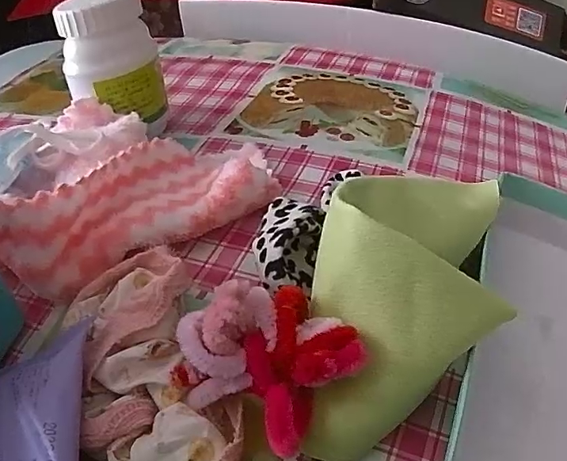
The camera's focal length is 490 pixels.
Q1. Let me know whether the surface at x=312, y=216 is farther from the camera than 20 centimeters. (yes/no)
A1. No.

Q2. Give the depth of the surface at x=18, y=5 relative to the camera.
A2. 60.8 centimeters.

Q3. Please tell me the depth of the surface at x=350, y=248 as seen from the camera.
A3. 14.2 centimeters.

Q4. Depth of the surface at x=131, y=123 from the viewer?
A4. 25.6 centimeters.

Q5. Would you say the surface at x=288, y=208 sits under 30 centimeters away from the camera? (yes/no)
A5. Yes.

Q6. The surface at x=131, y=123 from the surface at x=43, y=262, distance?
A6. 10.6 centimeters.

